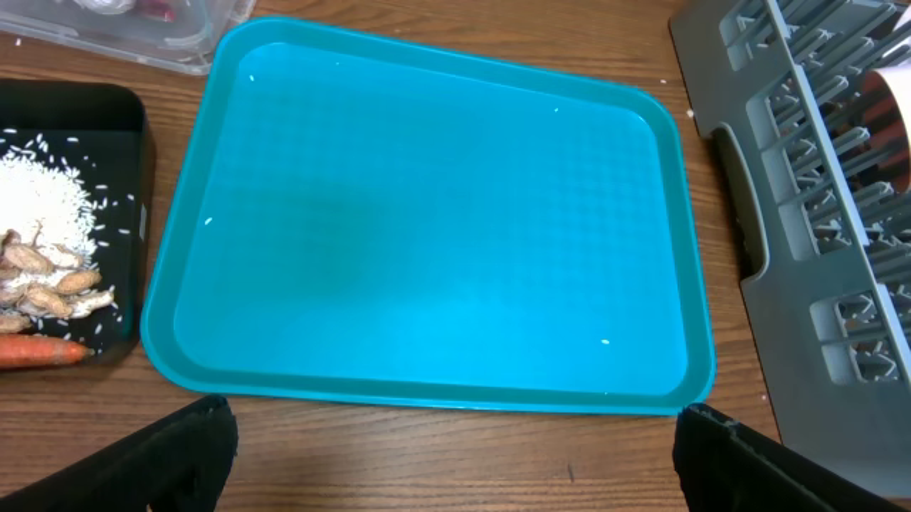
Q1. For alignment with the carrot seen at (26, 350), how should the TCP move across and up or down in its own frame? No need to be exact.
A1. 24 cm left, 9 cm down

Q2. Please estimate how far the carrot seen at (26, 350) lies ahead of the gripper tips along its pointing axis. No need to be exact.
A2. 13 cm

